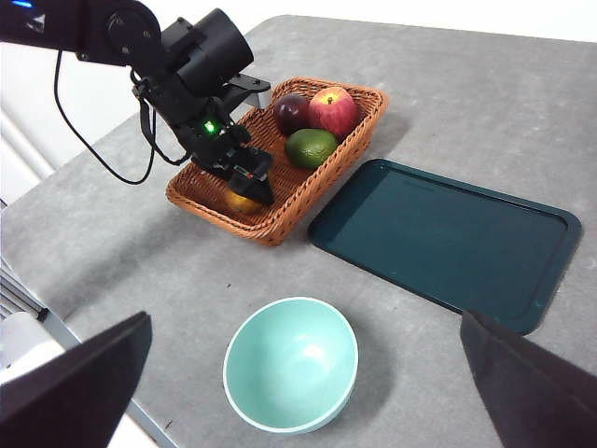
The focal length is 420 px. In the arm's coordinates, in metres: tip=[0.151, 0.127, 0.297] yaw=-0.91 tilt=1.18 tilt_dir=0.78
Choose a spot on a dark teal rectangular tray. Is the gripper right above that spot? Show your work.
Dark teal rectangular tray: at (448, 241)
Spot straight below the gripper: below the image
Error right in the image ≈ 0.087 m
Error up in the image ≈ 0.252 m
Image right, in the arm's axes = (cos(yaw), sin(yaw)) = (cos(-0.91), sin(-0.91)) = (0.614, -0.790)
Image up, in the arm's axes = (-sin(yaw), cos(yaw)) = (0.790, 0.614)
Move = error right × image right + error up × image up = 0.087 × (0.614, -0.790) + 0.252 × (0.790, 0.614) = (0.252, 0.086) m
Target = tip + move = (0.151, 0.127) + (0.252, 0.086) = (0.403, 0.213) m
Distance to move = √(0.252² + 0.086²) = 0.266 m
Lined up (within 0.02 m)? 0.266 ≥ 0.02, so no
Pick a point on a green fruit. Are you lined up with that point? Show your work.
Green fruit: at (311, 147)
Spot straight below the gripper: below the image
Error right in the image ≈ -0.053 m
Error up in the image ≈ 0.393 m
Image right, in the arm's axes = (cos(yaw), sin(yaw)) = (cos(-0.91), sin(-0.91)) = (0.614, -0.790)
Image up, in the arm's axes = (-sin(yaw), cos(yaw)) = (0.790, 0.614)
Move = error right × image right + error up × image up = -0.053 × (0.614, -0.790) + 0.393 × (0.790, 0.614) = (0.278, 0.283) m
Target = tip + move = (0.151, 0.127) + (0.278, 0.283) = (0.429, 0.410) m
Distance to move = √(0.278² + 0.283²) = 0.397 m
Lined up (within 0.02 m)? 0.397 ≥ 0.02, so no
